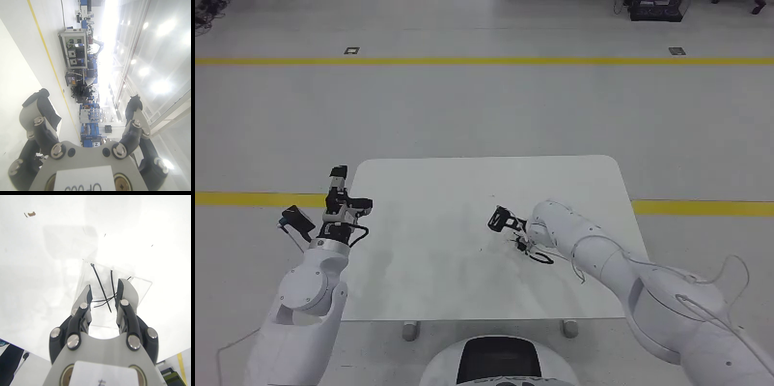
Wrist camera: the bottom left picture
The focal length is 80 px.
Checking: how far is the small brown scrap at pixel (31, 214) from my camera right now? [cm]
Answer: Roughly 9.9 cm from the viewpoint.
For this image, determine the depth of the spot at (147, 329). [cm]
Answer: It's about 6.7 cm away.
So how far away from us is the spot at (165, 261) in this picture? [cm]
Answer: Maybe 12.6 cm.
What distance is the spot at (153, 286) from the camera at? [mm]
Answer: 149 mm from the camera.
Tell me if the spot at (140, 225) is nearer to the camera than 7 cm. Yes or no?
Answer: no
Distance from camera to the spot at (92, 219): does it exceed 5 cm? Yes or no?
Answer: yes
